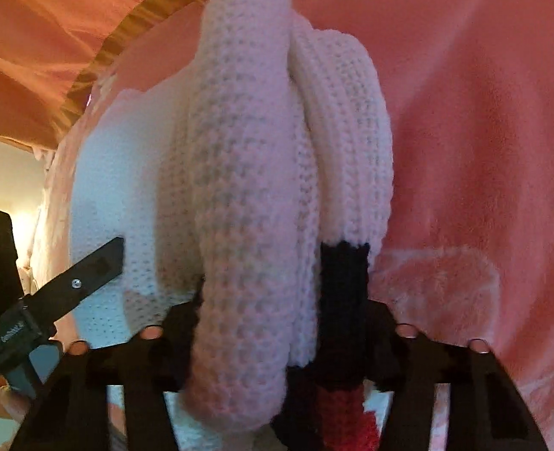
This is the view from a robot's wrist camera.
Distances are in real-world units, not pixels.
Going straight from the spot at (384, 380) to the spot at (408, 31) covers 20 cm.
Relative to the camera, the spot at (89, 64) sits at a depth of 38 cm.
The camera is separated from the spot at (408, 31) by 13 cm.
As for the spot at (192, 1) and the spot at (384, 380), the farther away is the spot at (192, 1).
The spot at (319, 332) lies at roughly 8 cm from the camera.
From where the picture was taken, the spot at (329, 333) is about 8 cm away.
